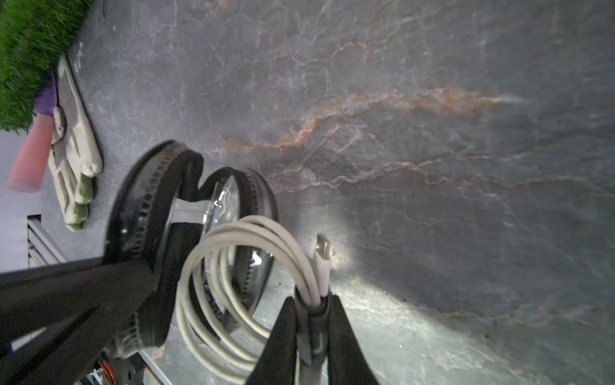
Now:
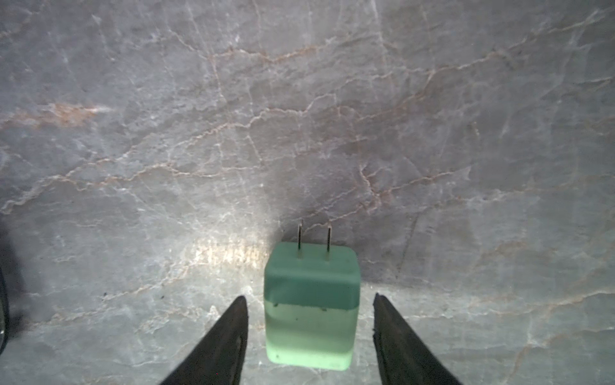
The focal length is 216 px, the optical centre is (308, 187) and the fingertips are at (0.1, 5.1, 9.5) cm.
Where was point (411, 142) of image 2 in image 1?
out of view
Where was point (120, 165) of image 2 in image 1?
[503, 166]
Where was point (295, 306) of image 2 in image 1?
out of view
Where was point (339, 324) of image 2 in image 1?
out of view
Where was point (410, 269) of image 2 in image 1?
out of view
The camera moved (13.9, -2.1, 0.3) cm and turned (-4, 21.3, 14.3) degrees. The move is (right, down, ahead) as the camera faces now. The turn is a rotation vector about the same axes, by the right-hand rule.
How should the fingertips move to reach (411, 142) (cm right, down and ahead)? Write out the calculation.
Same point in image 1: out of view, so can't triangulate
Estimated depth ≈ 10.1 cm
Right of the camera ≈ 4.8 cm
Down from the camera ≈ -1.9 cm
From the fingertips = (right, down, depth) - fingertips = (4.8, -1.9, 10.1) - (0.1, 5.1, 9.5) = (4.7, -7.0, 0.6) cm
Between the fingers? no
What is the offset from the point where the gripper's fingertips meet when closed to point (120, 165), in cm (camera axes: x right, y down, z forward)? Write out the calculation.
Same point in image 1: (503, 166)
Lens distortion: small
Corrected for the turn = (503, 166) rotated by (4, -21.3, -14.3) degrees = (382, 127)
Shift in x = 382 - 120 = 262 px
Pixels from centre = 382 - 308 = 74 px
Depth = (focal length · move right - pixels from centre · move ahead) / shift = (216 · 13.9 - 74 · 0.3) / 262 = (3002.4 - 22.2) / 262 = 2980.2 / 262 = 11.4 cm
Right of the camera = (x - centre x) · depth / focal length = (120 - 308) · 11.4 / 216 = -9.9 cm
Down from the camera = (y - centre y) · depth / focal length = (165 - 187) · 11.4 / 216 = -1.2 cm
From the fingertips = (right, down, depth) - fingertips = (-9.9, -1.2, 11.4) - (0.1, 5.1, 9.5) = (-10.0, -6.3, 1.9) cm
Between the fingers? no
